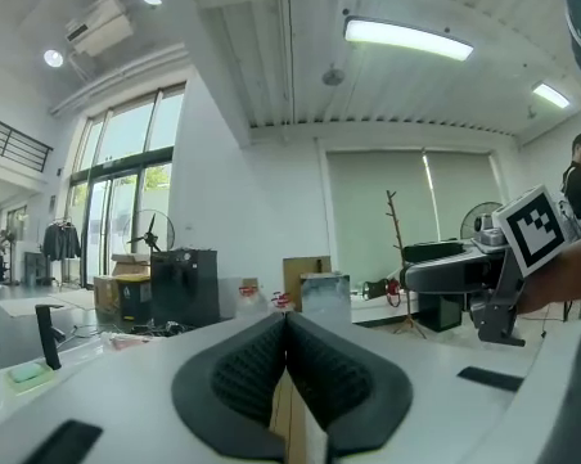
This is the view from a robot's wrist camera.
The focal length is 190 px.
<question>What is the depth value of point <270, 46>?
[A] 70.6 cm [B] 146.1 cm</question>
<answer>[B]</answer>
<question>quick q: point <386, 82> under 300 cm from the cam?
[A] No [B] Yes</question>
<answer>[B]</answer>
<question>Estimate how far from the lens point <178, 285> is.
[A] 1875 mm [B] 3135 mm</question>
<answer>[A]</answer>
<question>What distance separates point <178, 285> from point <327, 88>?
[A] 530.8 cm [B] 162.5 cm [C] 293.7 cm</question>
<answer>[C]</answer>
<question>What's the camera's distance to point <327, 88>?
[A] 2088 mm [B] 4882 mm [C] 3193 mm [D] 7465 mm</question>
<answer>[A]</answer>
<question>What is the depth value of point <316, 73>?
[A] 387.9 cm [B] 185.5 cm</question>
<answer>[B]</answer>
